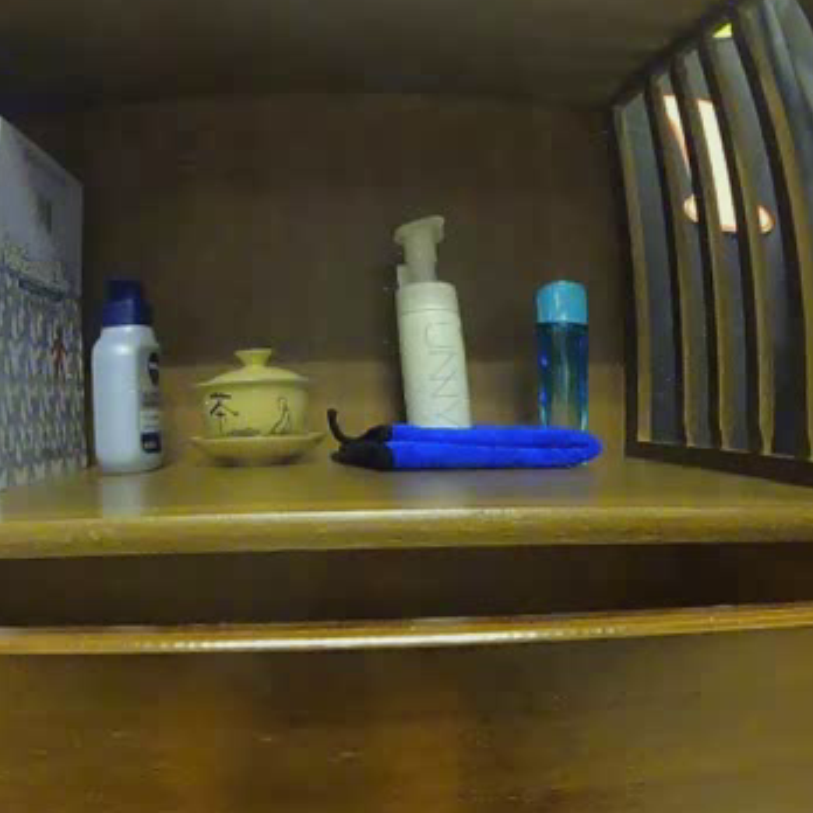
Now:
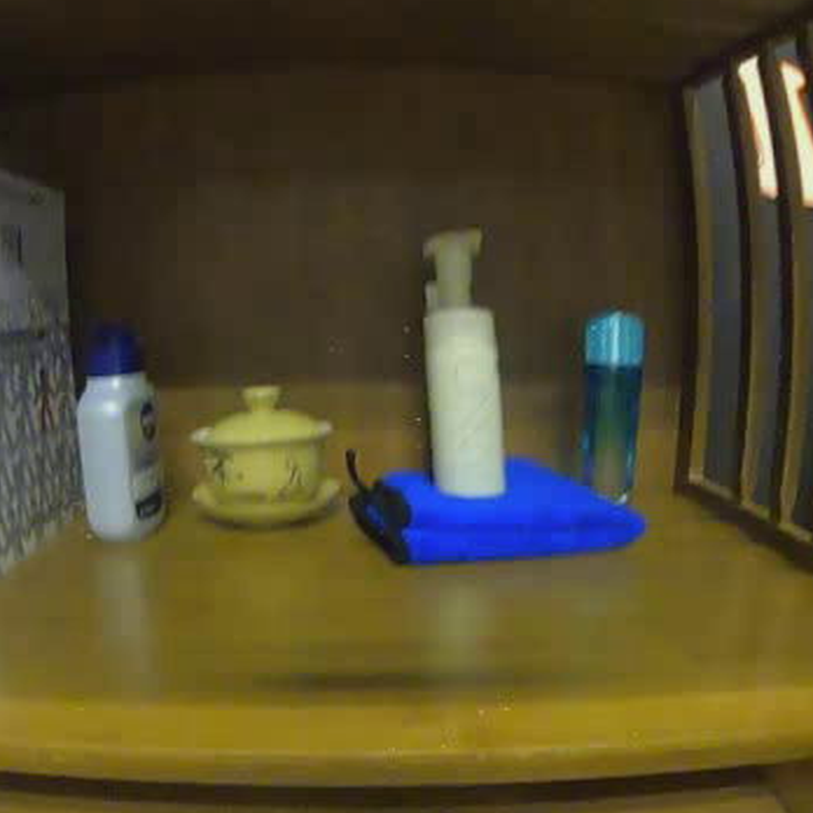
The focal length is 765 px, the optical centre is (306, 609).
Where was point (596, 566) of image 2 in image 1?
[559, 475]
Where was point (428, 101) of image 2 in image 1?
[396, 122]
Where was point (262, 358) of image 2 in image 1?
[251, 338]
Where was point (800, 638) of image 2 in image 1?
[748, 494]
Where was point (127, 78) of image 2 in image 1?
[138, 97]
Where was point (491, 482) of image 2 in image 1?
[459, 421]
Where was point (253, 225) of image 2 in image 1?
[243, 224]
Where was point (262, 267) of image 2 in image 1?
[251, 259]
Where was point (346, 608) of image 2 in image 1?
[341, 486]
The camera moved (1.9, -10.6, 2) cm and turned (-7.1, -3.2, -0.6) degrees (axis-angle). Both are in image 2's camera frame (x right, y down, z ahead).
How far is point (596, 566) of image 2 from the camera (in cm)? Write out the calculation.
In image 1: (559, 475)
Lens distortion: too large to triangulate
Depth by eye ≈ 35.2 cm
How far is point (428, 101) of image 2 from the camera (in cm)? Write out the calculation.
In image 1: (396, 122)
Lens distortion: too large to triangulate
Depth by eye ≈ 40.4 cm
